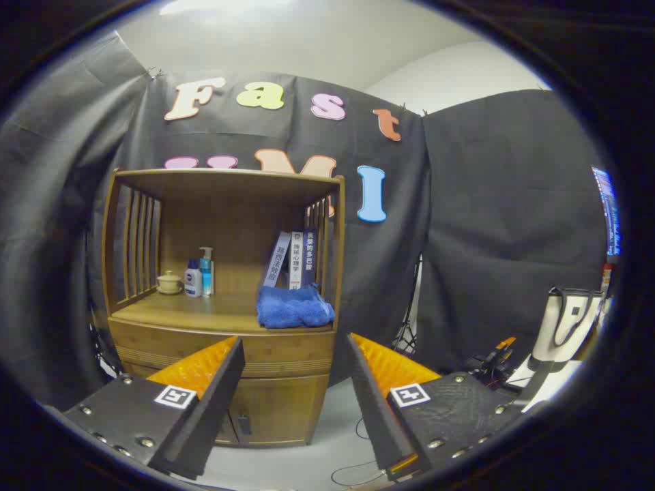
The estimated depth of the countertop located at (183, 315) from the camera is 17.4 in.
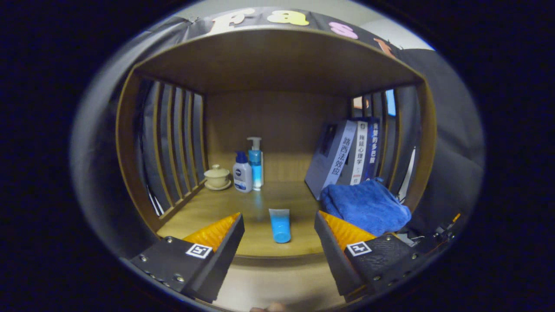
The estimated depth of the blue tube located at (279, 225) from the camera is 9.3 in.
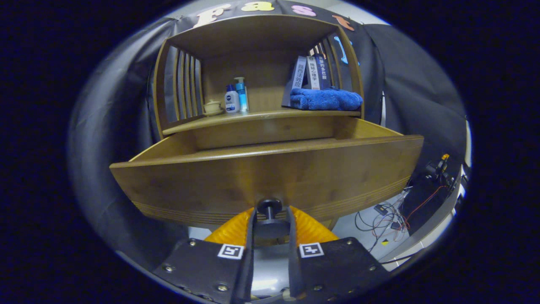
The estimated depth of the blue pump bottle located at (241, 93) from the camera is 20.2 in.
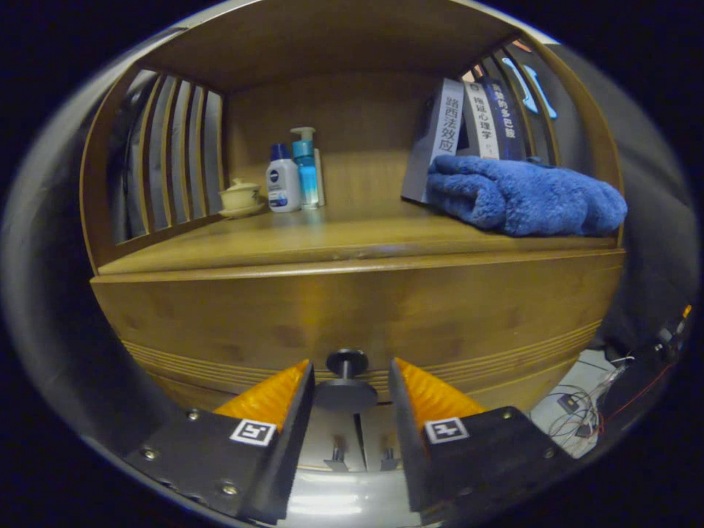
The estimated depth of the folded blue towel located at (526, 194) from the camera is 4.5 in.
